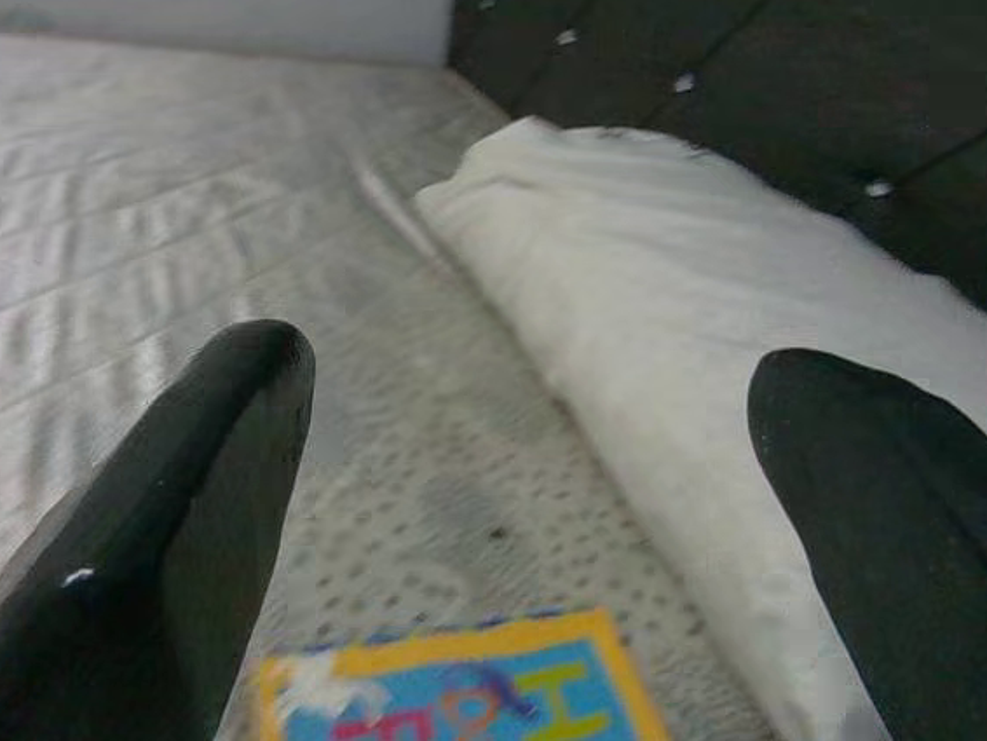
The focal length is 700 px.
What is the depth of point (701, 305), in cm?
44.3
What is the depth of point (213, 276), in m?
0.612
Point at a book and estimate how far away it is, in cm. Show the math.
Location: (464, 687)
Edge pixels: (255, 675), (639, 675)
Apparent span = 639 − 255 = 384 px
Real span ≈ 19.3 cm
Depth = focal length × real span ÷ apparent span = 700 × 19.3 ÷ 384 = 35.2 cm
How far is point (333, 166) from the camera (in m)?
0.871
